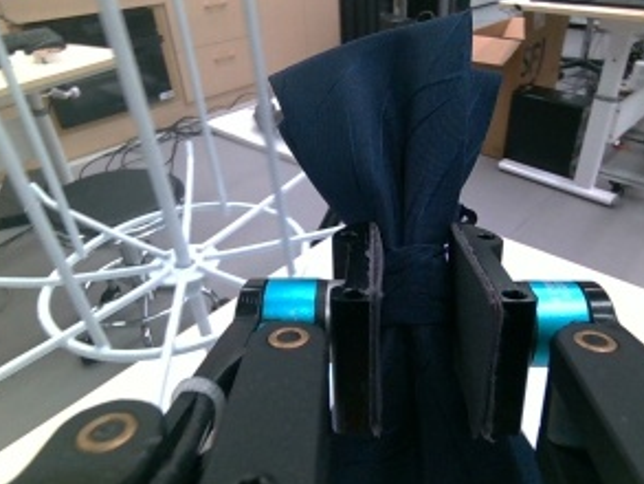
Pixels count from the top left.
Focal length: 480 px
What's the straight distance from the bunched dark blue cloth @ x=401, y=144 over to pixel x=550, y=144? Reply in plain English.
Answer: The Euclidean distance from the bunched dark blue cloth @ x=401, y=144 to pixel x=550, y=144 measures 211 centimetres.
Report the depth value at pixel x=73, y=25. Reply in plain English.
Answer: The camera sees pixel x=73, y=25 at a depth of 219 centimetres.
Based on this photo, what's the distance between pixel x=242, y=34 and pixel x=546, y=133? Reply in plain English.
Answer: The actual distance between pixel x=242, y=34 and pixel x=546, y=133 is close to 179 centimetres.
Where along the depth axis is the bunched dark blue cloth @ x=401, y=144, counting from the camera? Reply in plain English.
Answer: From the viewpoint of this photo, the bunched dark blue cloth @ x=401, y=144 is 9 centimetres away.
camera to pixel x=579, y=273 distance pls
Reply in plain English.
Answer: Relative to the camera, pixel x=579, y=273 sits at a depth of 51 centimetres.
